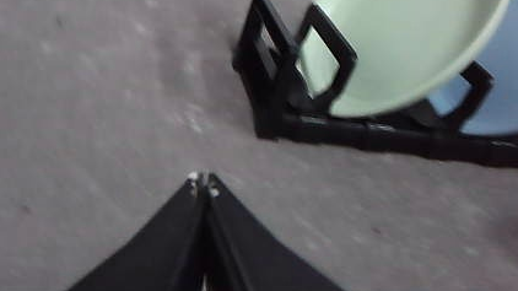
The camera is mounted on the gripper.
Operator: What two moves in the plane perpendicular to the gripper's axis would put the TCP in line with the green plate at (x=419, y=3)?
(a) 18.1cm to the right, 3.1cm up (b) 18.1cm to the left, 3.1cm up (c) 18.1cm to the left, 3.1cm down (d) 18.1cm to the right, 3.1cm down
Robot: d
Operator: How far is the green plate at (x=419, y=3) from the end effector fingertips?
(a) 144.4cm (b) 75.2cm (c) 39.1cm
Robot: c
